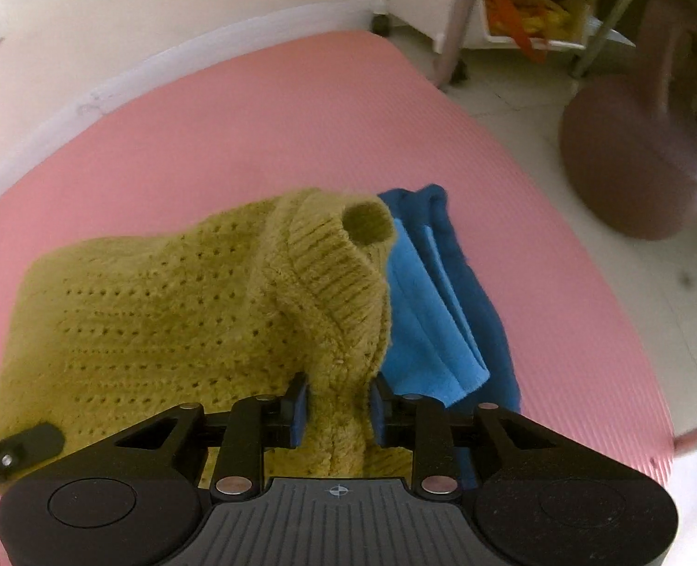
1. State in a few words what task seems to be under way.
Folding or stacking clothes
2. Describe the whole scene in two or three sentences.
A black two-fingered gripper is closing on a mustard-yellow knitted garment that lies on a pink surface with a curved edge. Folded blue fabric sits just to the right of the garment. Beyond the surface are a pale tiled floor, a rounded brownish object and a white container holding yellow and orange items.
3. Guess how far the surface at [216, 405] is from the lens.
0.122 m
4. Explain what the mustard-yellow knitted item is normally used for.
It looks like a knitted garment, which is normally worn to keep warm.
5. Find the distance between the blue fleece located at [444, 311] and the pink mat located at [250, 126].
0.309 m
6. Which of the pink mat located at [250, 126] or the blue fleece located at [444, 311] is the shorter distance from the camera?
The blue fleece
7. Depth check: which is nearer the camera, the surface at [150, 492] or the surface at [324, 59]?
The surface at [150, 492]
